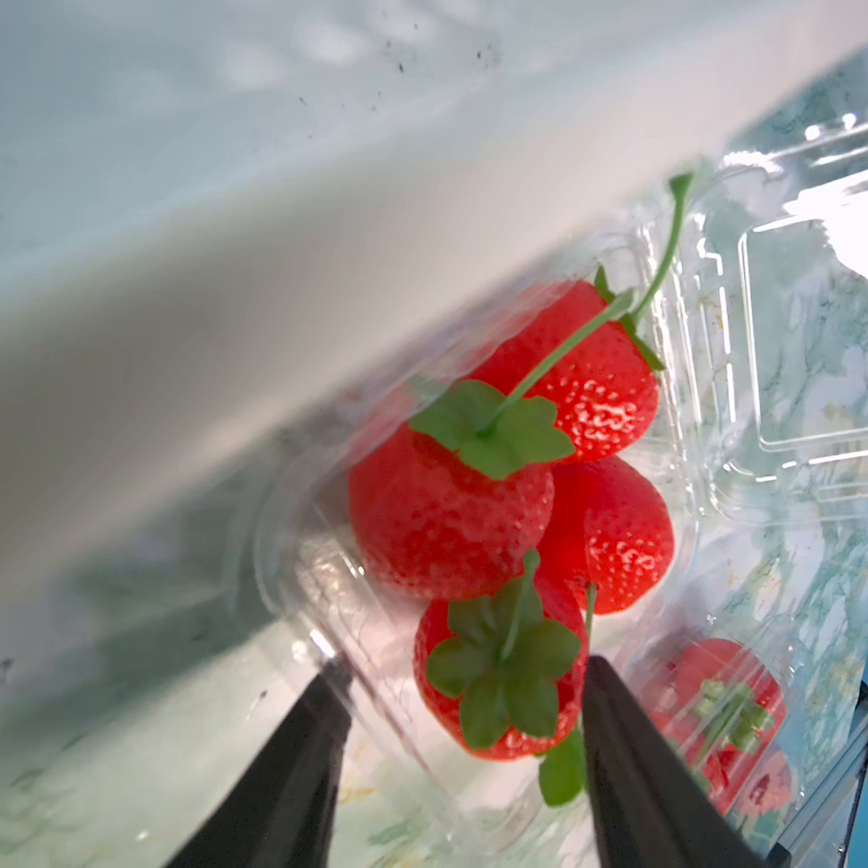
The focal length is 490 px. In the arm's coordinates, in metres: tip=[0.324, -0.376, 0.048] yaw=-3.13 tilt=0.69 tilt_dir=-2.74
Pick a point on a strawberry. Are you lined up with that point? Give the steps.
Strawberry: at (610, 537)
Spot straight below the gripper: (437, 666)
Gap right in the image ~ 0.045 m
Gap up in the image ~ 0.016 m
Image right, in the arm's axes = (cos(yaw), sin(yaw)) = (cos(-3.13), sin(-3.13)) = (-1.000, -0.012)
Image up, in the arm's axes = (-sin(yaw), cos(yaw)) = (0.012, -1.000)
Move = gap right * image right + gap up * image up = 0.045 * (-1.000, -0.012) + 0.016 * (0.012, -1.000) = (-0.045, -0.017) m
Goal = tip + move = (0.324, -0.376) + (-0.045, -0.017) = (0.279, -0.393) m
Length of the move = sqrt((-0.045)**2 + (-0.017)**2) = 0.048 m
Lined up (within 0.02 m)? 0.048 >= 0.02, so no
